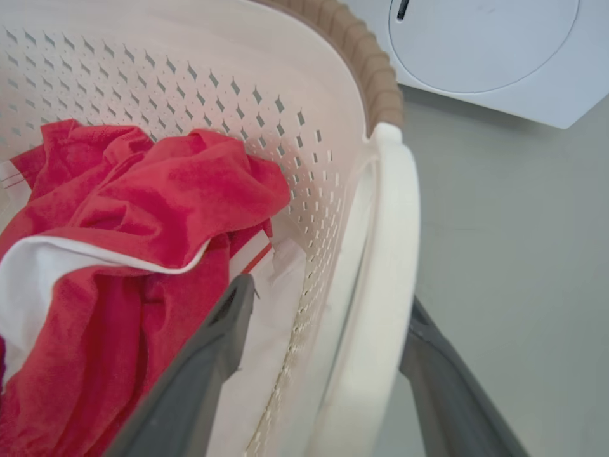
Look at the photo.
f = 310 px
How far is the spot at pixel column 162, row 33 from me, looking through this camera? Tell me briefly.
6.0 in, roughly.
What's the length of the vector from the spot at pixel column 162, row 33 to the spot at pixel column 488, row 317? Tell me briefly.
9.6 in
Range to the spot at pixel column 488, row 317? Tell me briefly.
I'd say 7.9 in.
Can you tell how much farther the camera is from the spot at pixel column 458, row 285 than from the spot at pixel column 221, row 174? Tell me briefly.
Just about 2.5 in.
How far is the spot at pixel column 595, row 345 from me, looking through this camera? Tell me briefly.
Close to 7.4 in.
